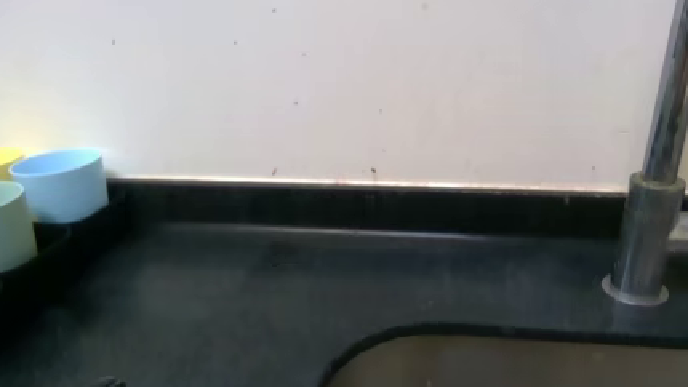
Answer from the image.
(1) Estimate depth: the faucet @ (x=669, y=133). Round it. Tell me briefly.
Solution: Depth: 35cm.
(2) For this image, determine the depth of pixel (x=298, y=194). Round it. Tell me briefly.
Solution: 52cm.
(3) Need the closer of pixel (x=109, y=205) and pixel (x=402, y=367) to the camera. Tell me briefly.
Solution: Closer: pixel (x=402, y=367)
(4) ok so pixel (x=276, y=351) and pixel (x=141, y=189), which one is further away from the camera in this shot
Tell me briefly.
Solution: That's pixel (x=141, y=189).
(5) Please report the distance between the lens and pixel (x=98, y=341). Round it. Tell me briefly.
Solution: 39cm or so.
(6) How far back from the lens is pixel (x=360, y=64)? Round it. Tell me briefly.
Solution: Looks like 48cm.
